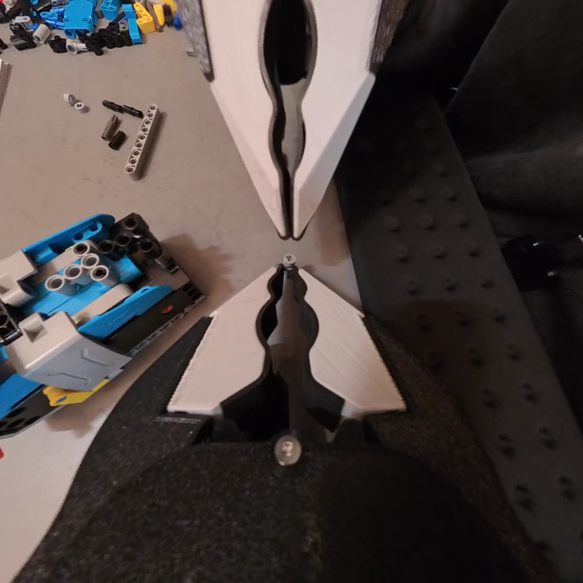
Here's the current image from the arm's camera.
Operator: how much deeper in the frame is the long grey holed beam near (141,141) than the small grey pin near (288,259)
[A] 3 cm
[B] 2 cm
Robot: A
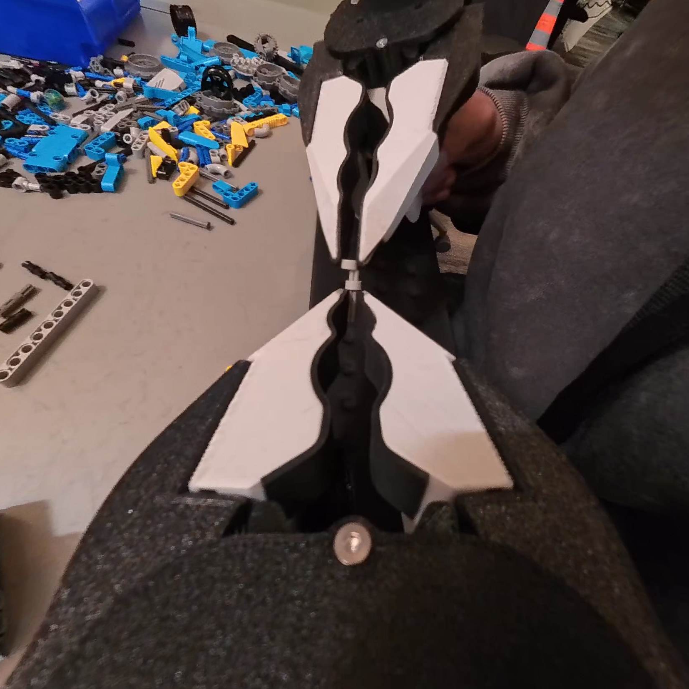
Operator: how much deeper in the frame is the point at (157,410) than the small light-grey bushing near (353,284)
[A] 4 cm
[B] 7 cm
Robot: A
